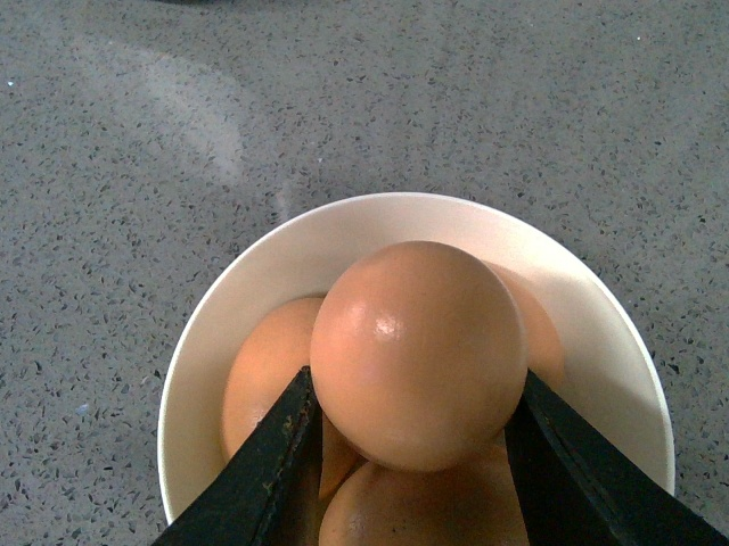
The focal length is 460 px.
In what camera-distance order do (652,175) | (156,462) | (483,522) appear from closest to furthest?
(483,522) → (156,462) → (652,175)

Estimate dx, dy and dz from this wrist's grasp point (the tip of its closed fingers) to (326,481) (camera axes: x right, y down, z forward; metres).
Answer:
(-0.017, 0.027, 0.009)

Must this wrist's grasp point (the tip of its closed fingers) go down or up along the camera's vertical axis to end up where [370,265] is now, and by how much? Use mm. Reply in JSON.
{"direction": "up", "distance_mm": 25}

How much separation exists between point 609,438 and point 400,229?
78 mm

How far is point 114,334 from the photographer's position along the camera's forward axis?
16.4cm

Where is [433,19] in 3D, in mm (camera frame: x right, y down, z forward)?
(38, -144, 250)

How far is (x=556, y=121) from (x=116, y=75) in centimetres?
22.2

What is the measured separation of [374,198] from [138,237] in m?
0.11

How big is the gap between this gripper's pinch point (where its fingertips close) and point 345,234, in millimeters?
50

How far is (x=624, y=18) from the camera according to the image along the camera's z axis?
0.810 ft

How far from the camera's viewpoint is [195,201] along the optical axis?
0.19m

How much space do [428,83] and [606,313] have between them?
0.16m

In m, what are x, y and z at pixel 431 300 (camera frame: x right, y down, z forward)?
(0.011, 0.004, 0.074)

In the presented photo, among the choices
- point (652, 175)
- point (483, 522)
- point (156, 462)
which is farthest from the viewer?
point (652, 175)

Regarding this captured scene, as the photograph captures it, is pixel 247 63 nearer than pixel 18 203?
No

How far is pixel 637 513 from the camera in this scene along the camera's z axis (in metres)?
0.06

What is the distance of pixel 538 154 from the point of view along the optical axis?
7.91 inches

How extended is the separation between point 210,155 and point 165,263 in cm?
5.7

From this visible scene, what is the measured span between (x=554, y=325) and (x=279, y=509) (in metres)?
0.09

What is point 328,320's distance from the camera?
0.266 ft

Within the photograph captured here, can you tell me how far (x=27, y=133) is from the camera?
0.21 m

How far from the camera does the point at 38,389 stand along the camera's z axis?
0.511 feet

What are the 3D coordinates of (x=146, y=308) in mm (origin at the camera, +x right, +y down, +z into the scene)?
(-82, 11, 169)

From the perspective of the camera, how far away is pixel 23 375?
0.519 feet

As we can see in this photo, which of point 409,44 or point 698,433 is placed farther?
point 409,44

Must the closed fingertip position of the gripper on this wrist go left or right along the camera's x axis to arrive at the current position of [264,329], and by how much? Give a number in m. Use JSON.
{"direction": "left", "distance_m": 0.035}
